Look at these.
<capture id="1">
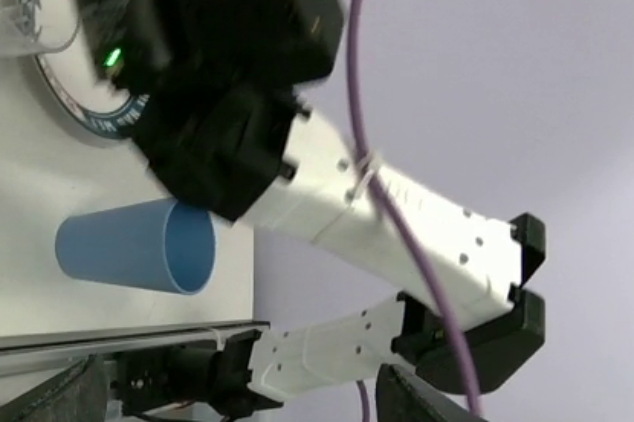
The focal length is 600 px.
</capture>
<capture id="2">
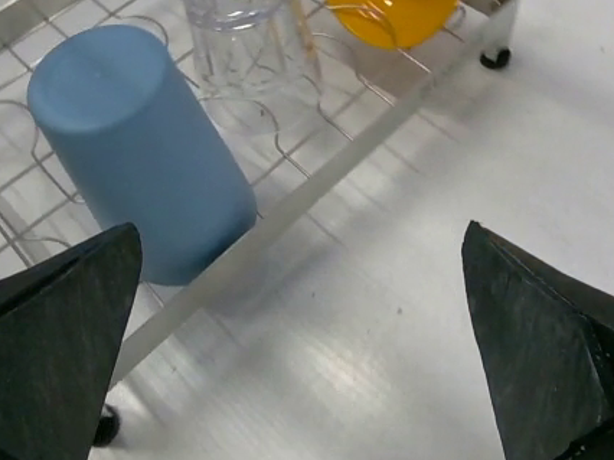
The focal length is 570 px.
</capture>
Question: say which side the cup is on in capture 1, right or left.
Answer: Left

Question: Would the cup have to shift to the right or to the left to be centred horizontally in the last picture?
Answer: Right

